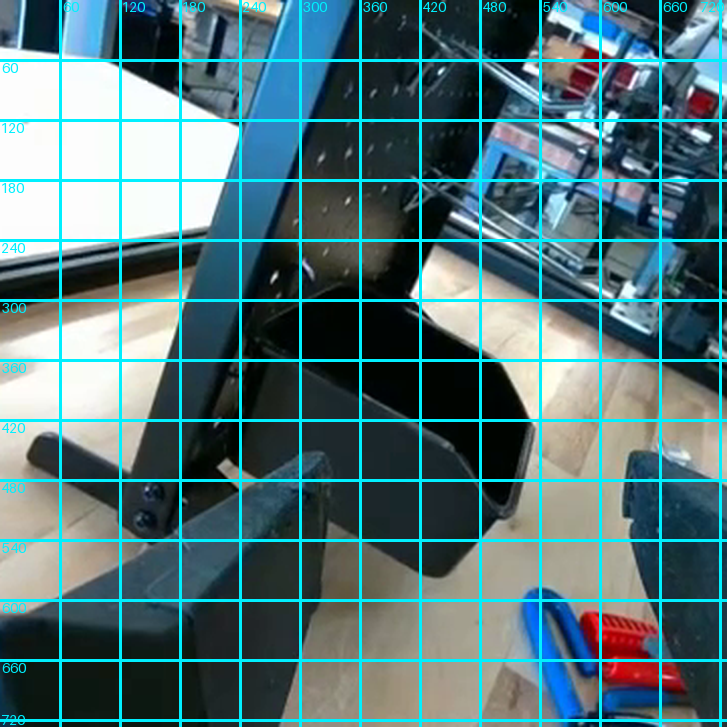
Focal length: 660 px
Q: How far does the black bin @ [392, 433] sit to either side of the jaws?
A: Probably 2.2 centimetres left.
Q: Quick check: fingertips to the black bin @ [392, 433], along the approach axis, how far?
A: 10.6 centimetres ahead.
